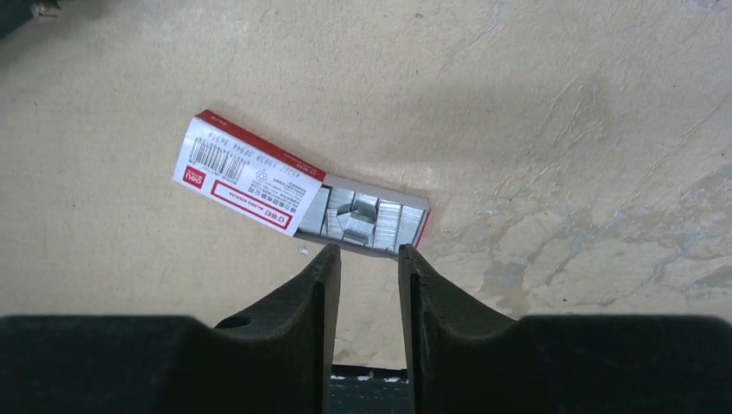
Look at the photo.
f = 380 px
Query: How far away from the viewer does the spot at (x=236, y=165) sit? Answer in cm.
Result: 18.4 centimeters
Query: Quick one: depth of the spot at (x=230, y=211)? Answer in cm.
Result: 21.4 centimeters
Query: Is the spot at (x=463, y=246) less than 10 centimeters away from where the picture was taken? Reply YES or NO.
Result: NO
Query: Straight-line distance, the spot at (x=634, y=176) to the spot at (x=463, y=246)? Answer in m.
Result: 0.096 meters
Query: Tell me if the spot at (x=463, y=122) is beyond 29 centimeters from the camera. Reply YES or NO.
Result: NO
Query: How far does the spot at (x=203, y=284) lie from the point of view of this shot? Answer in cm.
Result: 24.0 centimeters
